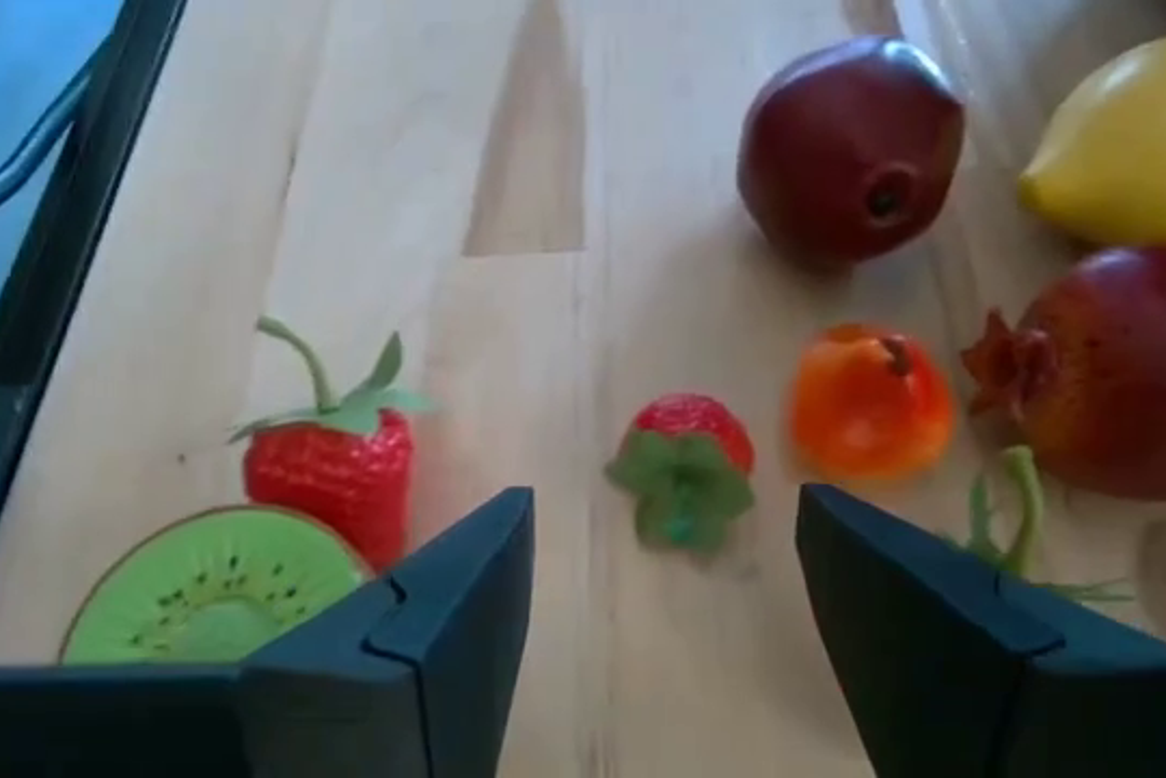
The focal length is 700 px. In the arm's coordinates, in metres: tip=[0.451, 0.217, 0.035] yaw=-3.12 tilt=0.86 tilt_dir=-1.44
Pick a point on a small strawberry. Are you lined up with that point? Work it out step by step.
Small strawberry: at (679, 459)
Where the gripper would land if it went straight down: (686, 563)
Offset right in the picture ≈ -0.001 m
Offset up in the picture ≈ 0.015 m
Picture right, in the arm's axes = (cos(yaw), sin(yaw)) = (cos(-3.12), sin(-3.12)) = (-1.000, -0.022)
Picture up, in the arm's axes = (-sin(yaw), cos(yaw)) = (0.022, -1.000)
Move = offset right · picture right + offset up · picture up = -0.001 · (-1.000, -0.022) + 0.015 · (0.022, -1.000) = (0.001, -0.015) m
Target = tip + move = (0.451, 0.217) + (0.001, -0.015) = (0.452, 0.202) m
Length of the move = √(0.001² + (-0.015)²) = 0.015 m
Lined up (within 0.02 m)? 0.015 < 0.02, so yes
